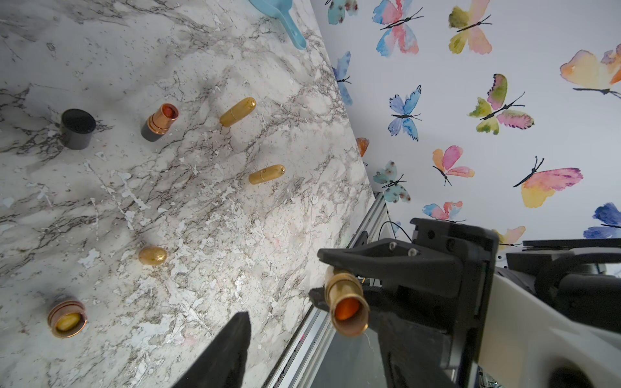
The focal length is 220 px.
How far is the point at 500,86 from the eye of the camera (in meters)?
0.52

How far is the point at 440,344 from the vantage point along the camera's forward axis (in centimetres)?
11.7

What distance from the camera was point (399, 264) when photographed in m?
0.13

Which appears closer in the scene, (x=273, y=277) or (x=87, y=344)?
(x=87, y=344)

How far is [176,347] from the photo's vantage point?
0.816 ft

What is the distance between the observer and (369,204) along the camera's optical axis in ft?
2.30

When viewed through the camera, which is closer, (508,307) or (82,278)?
(508,307)

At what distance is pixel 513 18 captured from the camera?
461 mm

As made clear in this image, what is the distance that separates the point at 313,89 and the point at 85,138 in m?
0.45

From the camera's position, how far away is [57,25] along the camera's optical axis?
21.0 cm

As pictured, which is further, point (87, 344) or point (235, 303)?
point (235, 303)

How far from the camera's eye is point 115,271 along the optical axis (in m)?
0.22

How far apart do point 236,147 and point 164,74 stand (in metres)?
0.12

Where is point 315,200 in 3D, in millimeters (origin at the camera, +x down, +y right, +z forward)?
(7, 5, 486)

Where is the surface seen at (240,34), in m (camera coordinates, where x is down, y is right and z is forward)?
(-0.270, -0.128, 0.382)

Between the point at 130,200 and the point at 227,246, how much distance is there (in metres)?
0.12

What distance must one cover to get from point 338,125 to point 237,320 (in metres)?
0.58
